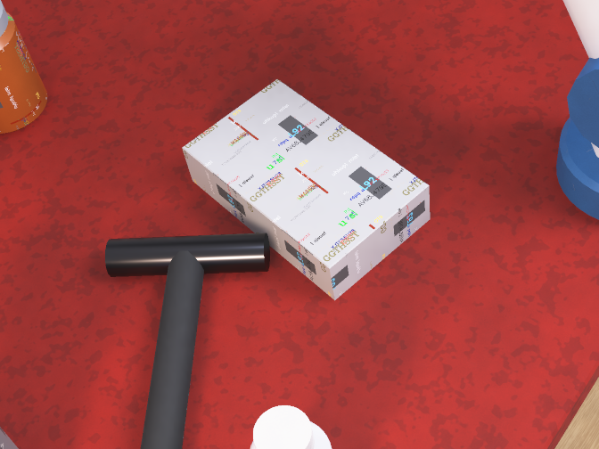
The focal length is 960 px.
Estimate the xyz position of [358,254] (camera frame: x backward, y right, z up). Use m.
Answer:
(-0.633, 0.039, -0.020)

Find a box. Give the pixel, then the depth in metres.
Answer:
(308, 186), 0.659 metres

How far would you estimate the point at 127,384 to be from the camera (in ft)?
2.060

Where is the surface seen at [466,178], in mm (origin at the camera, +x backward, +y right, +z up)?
(-697, 121, 33)

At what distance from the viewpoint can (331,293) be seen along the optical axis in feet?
2.111

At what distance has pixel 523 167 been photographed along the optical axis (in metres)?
0.697

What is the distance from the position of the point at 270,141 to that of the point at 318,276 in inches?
4.36

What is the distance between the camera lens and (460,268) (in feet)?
2.134

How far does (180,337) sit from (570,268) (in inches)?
10.28

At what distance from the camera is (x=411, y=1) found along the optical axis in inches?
32.34

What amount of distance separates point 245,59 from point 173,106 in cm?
7.5

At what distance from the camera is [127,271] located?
0.665 meters

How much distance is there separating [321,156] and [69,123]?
0.230 m

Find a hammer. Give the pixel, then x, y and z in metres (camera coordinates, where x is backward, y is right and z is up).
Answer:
[180,311], at (-0.627, -0.077, -0.056)

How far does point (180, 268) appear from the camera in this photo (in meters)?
0.648

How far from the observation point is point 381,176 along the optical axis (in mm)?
657
